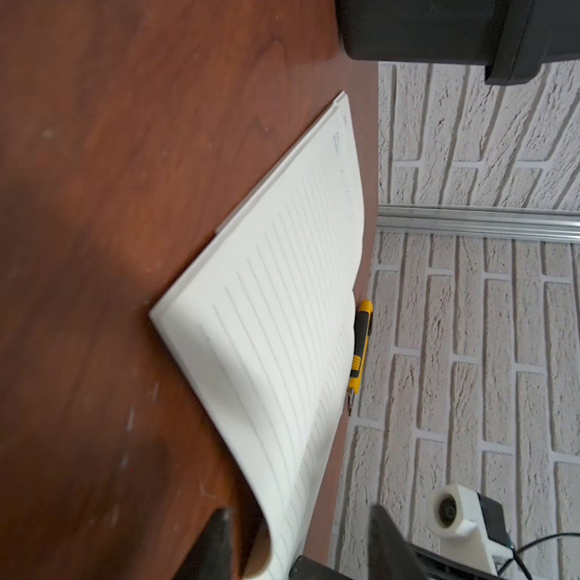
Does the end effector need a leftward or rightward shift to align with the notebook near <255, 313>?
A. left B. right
A
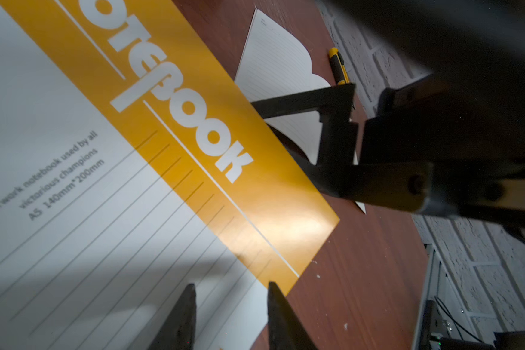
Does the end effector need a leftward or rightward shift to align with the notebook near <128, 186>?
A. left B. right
A
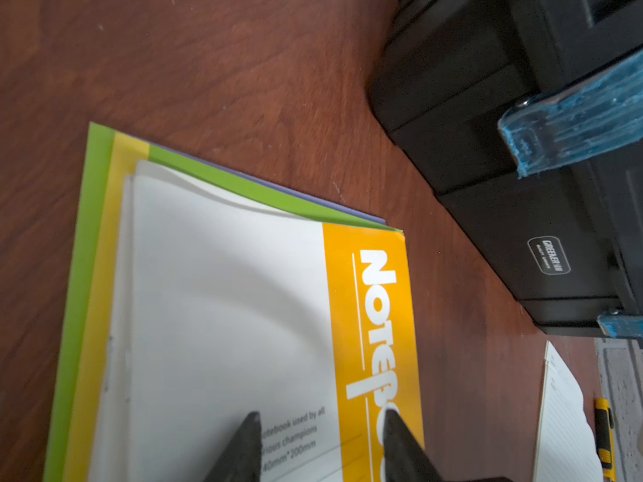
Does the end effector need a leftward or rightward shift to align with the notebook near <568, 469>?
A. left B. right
B
